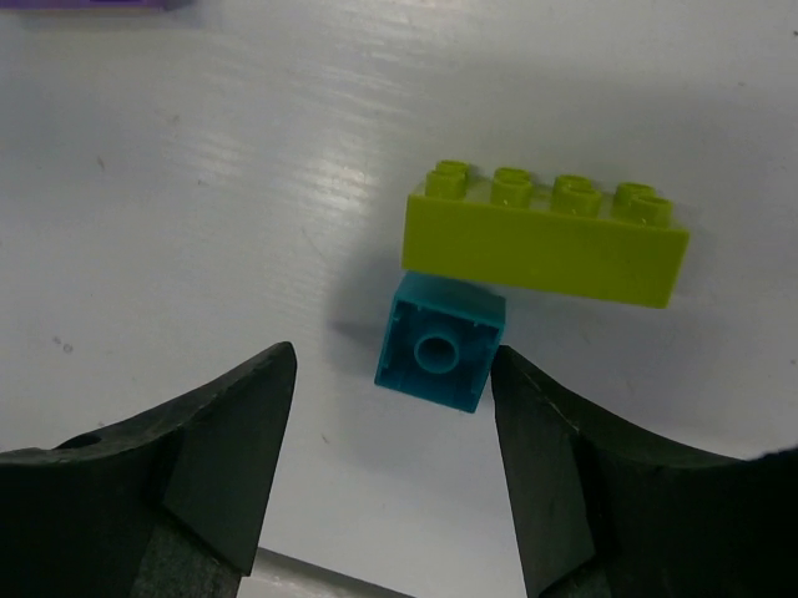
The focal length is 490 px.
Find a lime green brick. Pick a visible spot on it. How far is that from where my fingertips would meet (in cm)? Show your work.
Where the fingertips would meet: at (391, 357), depth ≈ 14.9 cm
Lime green brick: at (569, 237), depth ≈ 11.0 cm
Forward = object depth - fingertip depth = 11.0 - 14.9 = -3.9 cm
Right of the fingertips ≈ 4.1 cm
Down from the fingertips ≈ -3.2 cm
Distance = sqrt(forward^2 + right^2 + down^2) = sqrt((-3.9)^2 + 4.1^2 + (-3.2)^2) = 6.5 cm
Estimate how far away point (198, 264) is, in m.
0.166
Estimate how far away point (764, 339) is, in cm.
13.9
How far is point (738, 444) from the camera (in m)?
0.154
